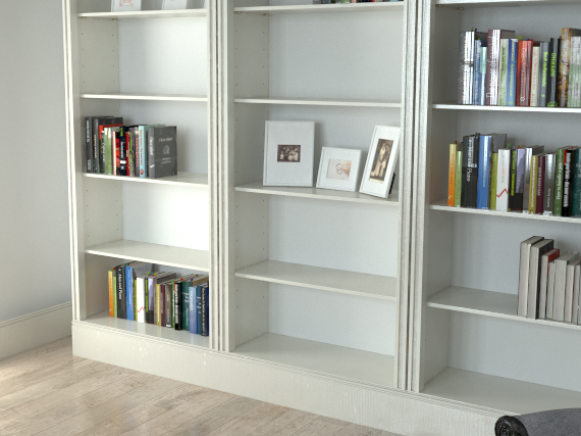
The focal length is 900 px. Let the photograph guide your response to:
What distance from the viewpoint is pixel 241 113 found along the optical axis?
4236 mm

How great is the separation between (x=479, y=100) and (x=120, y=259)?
2364mm

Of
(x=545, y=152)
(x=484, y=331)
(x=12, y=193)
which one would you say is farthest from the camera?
(x=12, y=193)

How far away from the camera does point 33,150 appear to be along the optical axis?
4.96m

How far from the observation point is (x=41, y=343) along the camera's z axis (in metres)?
5.01

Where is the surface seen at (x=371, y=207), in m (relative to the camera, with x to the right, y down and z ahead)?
(0.38, -0.05, 4.21)

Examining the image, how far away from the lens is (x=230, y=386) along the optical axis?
4304 mm

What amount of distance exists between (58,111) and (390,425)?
2.59 m

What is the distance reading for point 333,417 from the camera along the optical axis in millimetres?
4021

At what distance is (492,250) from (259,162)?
120 cm

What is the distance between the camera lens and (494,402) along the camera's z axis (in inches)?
145

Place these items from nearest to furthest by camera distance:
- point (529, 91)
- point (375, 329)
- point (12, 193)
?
1. point (529, 91)
2. point (375, 329)
3. point (12, 193)

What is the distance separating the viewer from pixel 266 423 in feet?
13.0

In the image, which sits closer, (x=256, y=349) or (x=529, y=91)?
(x=529, y=91)

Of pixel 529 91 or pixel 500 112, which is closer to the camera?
pixel 529 91

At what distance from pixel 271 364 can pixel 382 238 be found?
0.77 metres

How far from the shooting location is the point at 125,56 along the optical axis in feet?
16.0

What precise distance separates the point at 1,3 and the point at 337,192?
2086 millimetres

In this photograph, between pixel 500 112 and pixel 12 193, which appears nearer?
pixel 500 112

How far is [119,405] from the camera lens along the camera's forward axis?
414 centimetres

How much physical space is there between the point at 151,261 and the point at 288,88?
3.63ft

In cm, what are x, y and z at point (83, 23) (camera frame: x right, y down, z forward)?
(-107, -100, 464)

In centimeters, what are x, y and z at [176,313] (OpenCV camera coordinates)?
(-58, 49, 462)
